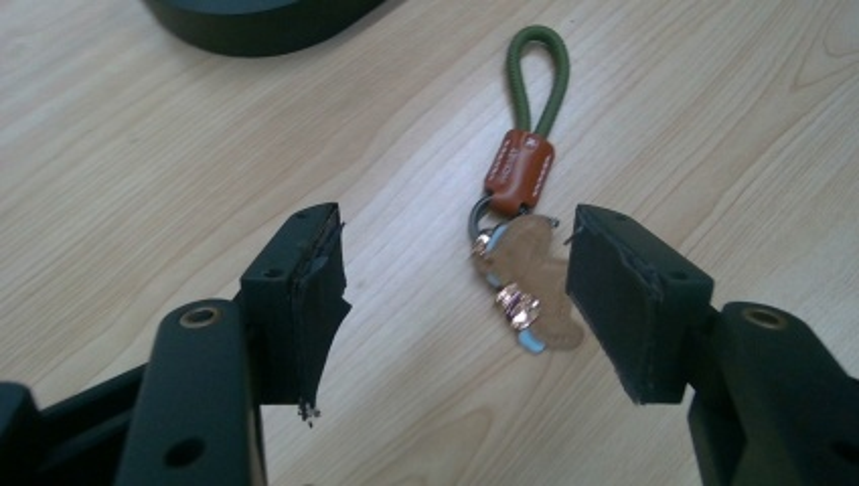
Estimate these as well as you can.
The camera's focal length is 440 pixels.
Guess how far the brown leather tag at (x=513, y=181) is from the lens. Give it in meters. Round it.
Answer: The camera is 0.20 meters from the brown leather tag at (x=513, y=181).
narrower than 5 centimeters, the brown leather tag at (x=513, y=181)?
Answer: Yes
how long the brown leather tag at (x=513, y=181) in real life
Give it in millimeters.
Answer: It's about 41 millimeters long.
